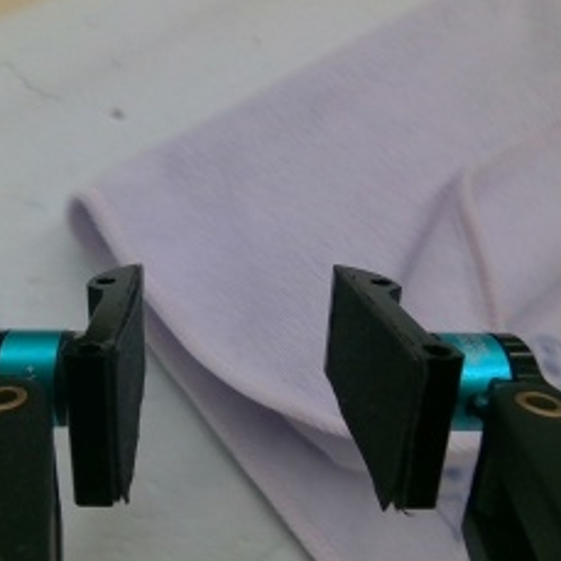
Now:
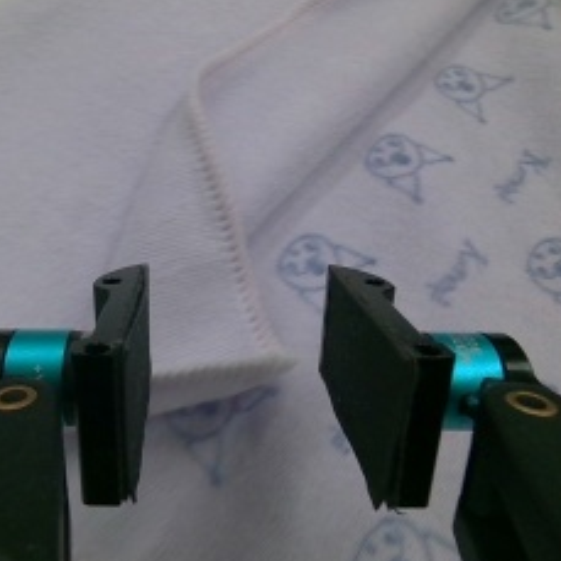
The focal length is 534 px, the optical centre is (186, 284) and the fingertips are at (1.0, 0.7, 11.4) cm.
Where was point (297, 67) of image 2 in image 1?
[543, 178]
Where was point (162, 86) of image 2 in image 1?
[421, 178]
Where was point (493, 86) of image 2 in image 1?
out of view
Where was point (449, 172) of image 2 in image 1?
out of view
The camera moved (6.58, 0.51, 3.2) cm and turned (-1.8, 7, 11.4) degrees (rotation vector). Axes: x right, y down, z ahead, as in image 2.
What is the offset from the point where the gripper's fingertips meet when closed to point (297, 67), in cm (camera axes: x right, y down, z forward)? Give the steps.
Match in image 1: (543, 178)
Lens distortion: small
With the camera's turn undone = (543, 178) rotated by (1.8, -7, -11.4) degrees = (431, 110)
Disparity in x = 431 - 297 = 134 px
Pixels from centre = 431 - 186 = 245 px
Depth = (focal length * move right - pixels from centre * move ahead) / disparity = (534 * 6.58 - 245 * 3.2) / 134 = (3513.72 - 784) / 134 = 2729.72 / 134 = 20.4 cm
Right of the camera = (x - centre x) * depth / focal length = (297 - 186) * 20.4 / 534 = 4.2 cm
Down from the camera = (y - centre y) * depth / focal length = (67 - 284) * 20.4 / 534 = -8.3 cm
Offset = (right, down, depth) - fingertips = (4.2, -8.3, 20.4) - (1.0, 0.7, 11.4) = (3.2, -9.0, 9.0) cm
Between the fingers? no
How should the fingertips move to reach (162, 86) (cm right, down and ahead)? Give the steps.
Match in image 1: (421, 178)
Lens distortion: small
With the camera's turn undone = (421, 178) rotated by (1.8, -7, -11.4) degrees = (323, 129)
Disparity in x = 323 - 162 = 161 px
Pixels from centre = 323 - 186 = 137 px
Depth = (focal length * move right - pixels from centre * move ahead) / disparity = (534 * 6.58 - 137 * 3.2) / 161 = (3513.72 - 438.4) / 161 = 3075.32 / 161 = 19.1 cm
Right of the camera = (x - centre x) * depth / focal length = (162 - 186) * 19.1 / 534 = -0.9 cm
Down from the camera = (y - centre y) * depth / focal length = (86 - 284) * 19.1 / 534 = -7.1 cm
Offset = (right, down, depth) - fingertips = (-0.9, -7.1, 19.1) - (1.0, 0.7, 11.4) = (-1.9, -7.8, 7.7) cm
Between the fingers? no
